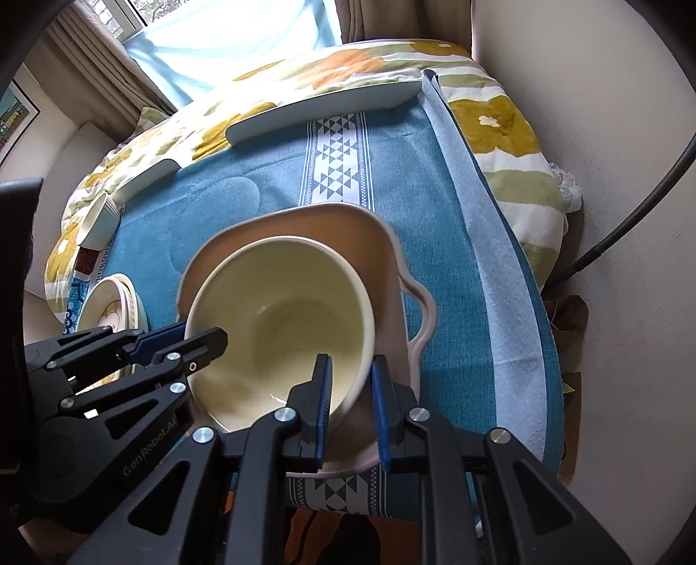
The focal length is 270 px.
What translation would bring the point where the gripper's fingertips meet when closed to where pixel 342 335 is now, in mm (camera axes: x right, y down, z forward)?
(-4, -16, 14)

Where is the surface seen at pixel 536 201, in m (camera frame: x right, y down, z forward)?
(0.326, -0.168, 0.358)

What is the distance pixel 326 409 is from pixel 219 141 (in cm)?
84.9

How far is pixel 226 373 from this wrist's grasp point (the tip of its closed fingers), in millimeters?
70

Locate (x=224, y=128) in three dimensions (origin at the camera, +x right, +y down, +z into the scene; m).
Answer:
(-0.393, -0.536, 0.658)

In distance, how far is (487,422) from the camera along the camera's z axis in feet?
0.46

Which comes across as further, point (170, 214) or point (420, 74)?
point (420, 74)

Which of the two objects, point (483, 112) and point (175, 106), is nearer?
point (483, 112)

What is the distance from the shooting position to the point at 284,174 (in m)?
0.26

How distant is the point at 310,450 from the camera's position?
6.5cm

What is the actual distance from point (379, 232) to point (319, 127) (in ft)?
0.69

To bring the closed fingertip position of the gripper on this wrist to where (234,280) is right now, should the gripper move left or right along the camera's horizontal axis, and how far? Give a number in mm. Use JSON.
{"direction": "left", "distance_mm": 64}

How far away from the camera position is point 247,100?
0.70m

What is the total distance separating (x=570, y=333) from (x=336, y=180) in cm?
65.2

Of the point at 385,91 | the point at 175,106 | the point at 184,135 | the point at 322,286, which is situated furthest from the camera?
the point at 175,106

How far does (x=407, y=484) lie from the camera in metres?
0.14

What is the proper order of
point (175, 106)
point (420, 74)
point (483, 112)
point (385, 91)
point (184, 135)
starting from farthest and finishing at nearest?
point (175, 106) > point (184, 135) > point (420, 74) > point (483, 112) > point (385, 91)

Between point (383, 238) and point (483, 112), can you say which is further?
point (483, 112)

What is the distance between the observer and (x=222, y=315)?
14.1 cm

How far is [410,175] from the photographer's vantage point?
21.7cm

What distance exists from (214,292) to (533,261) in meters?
0.46

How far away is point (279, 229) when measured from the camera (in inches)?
6.33

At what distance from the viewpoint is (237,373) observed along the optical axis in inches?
5.55

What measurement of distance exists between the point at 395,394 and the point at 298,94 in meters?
0.86

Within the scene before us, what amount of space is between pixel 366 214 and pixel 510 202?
369mm

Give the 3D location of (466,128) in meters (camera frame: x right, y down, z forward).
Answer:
(0.251, -0.359, 0.446)

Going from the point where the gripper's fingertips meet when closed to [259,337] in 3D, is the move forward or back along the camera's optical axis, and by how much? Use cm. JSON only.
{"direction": "forward", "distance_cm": 2.5}
